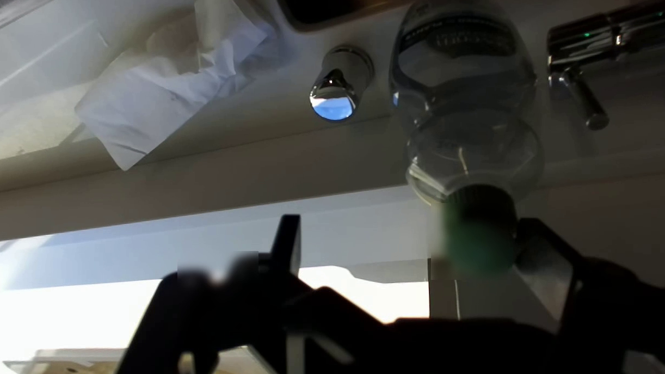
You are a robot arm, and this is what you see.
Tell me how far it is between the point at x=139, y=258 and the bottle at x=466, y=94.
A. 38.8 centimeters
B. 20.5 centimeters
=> A
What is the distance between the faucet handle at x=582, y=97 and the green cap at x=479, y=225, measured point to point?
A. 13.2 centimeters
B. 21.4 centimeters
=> A
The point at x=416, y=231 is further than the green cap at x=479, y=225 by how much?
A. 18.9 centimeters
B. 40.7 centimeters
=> A
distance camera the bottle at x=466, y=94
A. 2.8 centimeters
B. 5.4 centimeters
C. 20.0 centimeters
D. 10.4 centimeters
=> C
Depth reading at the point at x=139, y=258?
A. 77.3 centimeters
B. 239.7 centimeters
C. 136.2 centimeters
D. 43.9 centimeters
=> D
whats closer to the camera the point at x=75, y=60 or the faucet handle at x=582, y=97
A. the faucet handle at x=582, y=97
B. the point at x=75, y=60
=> A
